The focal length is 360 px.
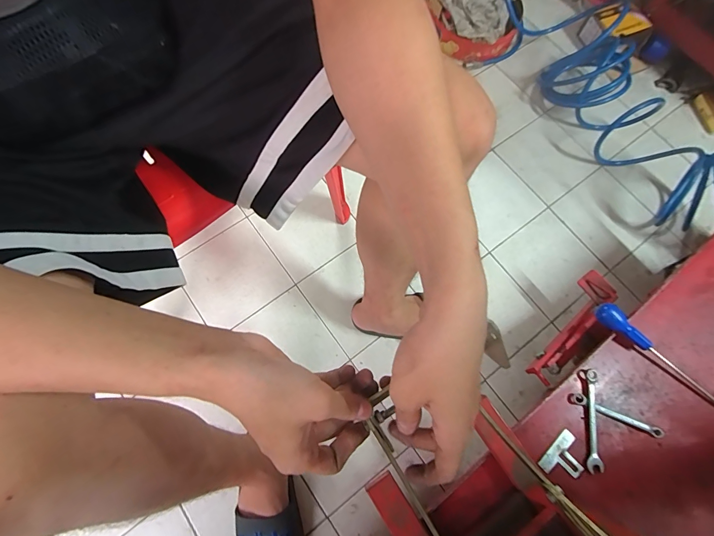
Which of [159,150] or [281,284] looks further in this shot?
[281,284]

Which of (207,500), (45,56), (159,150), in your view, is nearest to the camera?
(45,56)

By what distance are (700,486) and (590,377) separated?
0.197 meters

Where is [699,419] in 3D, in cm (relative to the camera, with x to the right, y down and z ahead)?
(51.9, 23.0, 54.4)

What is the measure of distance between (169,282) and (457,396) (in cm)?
32.1

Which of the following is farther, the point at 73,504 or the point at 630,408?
the point at 630,408

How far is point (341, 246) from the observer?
818 millimetres

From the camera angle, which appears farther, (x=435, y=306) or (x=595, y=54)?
(x=595, y=54)

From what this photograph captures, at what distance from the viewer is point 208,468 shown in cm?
45.5

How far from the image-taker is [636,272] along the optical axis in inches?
31.76

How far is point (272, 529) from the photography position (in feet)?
1.920

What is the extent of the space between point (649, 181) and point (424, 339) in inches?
39.13

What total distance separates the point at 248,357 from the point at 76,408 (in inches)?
6.32

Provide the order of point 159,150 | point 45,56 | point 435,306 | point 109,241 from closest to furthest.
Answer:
1. point 435,306
2. point 45,56
3. point 109,241
4. point 159,150

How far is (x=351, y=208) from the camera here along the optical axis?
85.5 cm

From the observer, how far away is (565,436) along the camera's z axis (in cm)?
53.7

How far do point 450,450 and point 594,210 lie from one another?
2.748 feet

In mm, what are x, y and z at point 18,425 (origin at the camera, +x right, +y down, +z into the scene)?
(-227, 105, 241)

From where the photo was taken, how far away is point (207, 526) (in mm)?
634

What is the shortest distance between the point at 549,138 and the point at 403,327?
0.659 meters

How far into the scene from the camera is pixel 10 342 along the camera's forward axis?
0.205 metres

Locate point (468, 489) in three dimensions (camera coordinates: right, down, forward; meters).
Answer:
(0.161, 0.320, 0.520)

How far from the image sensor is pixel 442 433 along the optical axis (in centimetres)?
24.0
